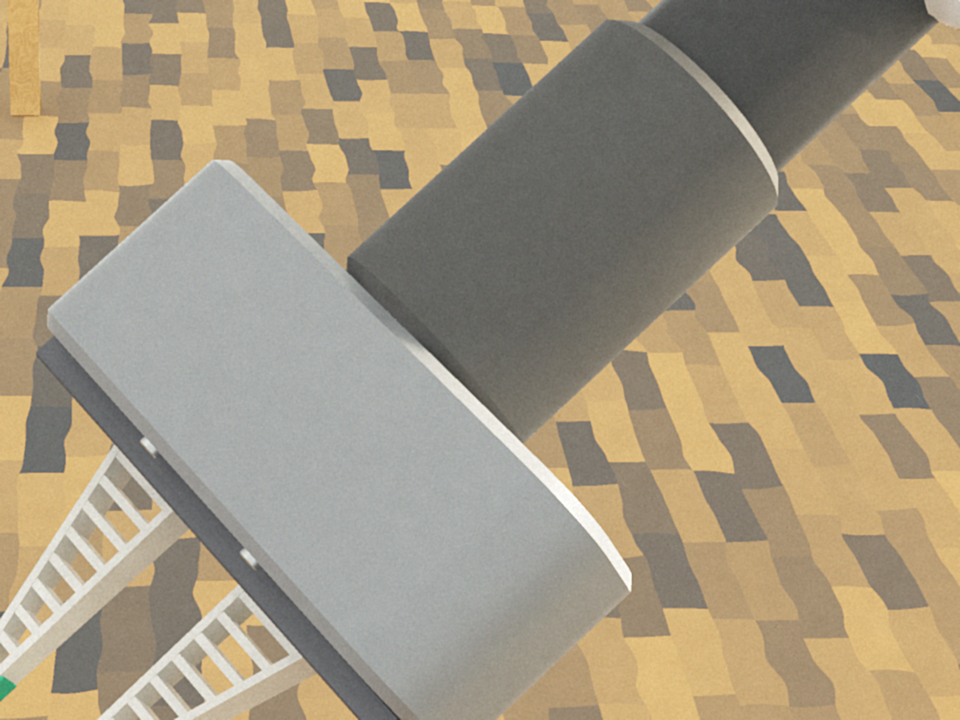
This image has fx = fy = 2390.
the surface at (500, 161) z distance from camera	0.47 meters.
measured depth of the surface at (672, 398)	3.02 meters.
3D dist the surface at (676, 341) to the surface at (500, 161)	2.71 meters.
